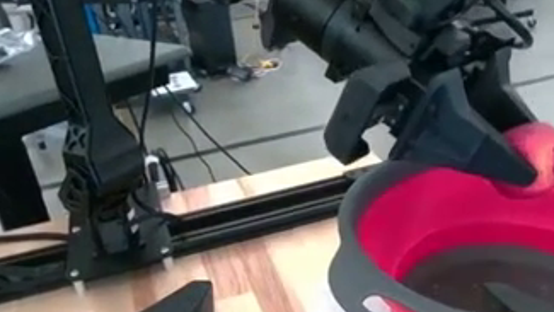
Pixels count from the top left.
The depth of the spot at 82,307 is 627 mm.
The distance from the camera to the spot at 63,258 is 694 mm.
Of the two, the spot at 157,208 and the spot at 200,60, the one nearest the camera is the spot at 157,208.
The distance from the camera to the spot at 41,12 is 558 mm.
The estimated distance from the spot at 82,307 to the spot at 338,196 is 358 mm.
In this image, the depth of the spot at 26,270 is roughly 667 mm.
distance from the spot at 63,258 to the spot at 200,60 is roughly 3577 mm
